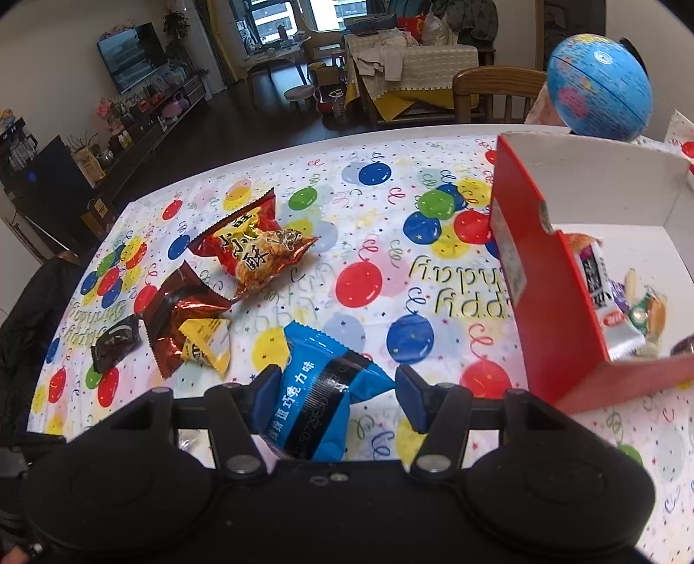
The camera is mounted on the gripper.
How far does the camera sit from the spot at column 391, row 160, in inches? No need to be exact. 16
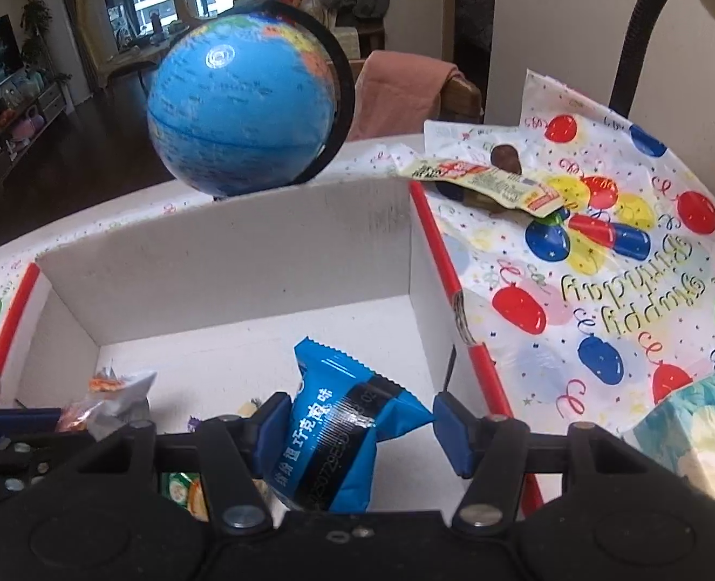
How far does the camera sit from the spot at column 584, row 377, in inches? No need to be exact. 10
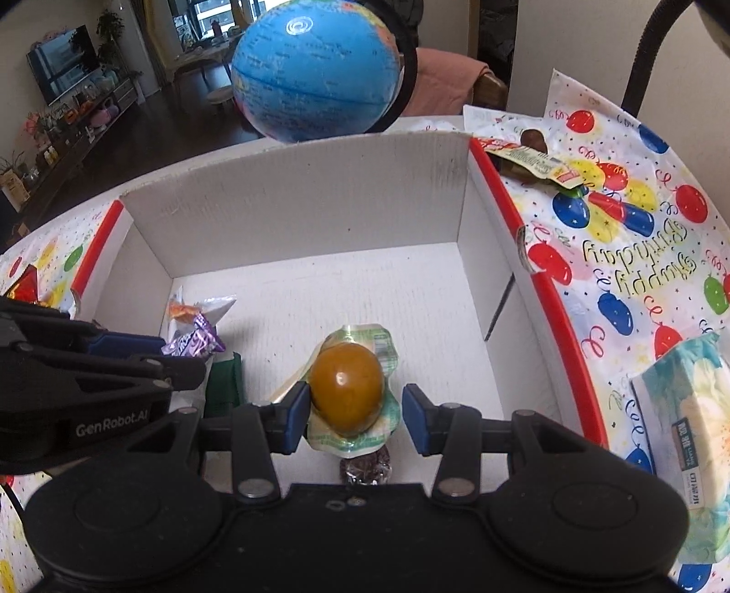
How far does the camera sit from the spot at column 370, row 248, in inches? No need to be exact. 11
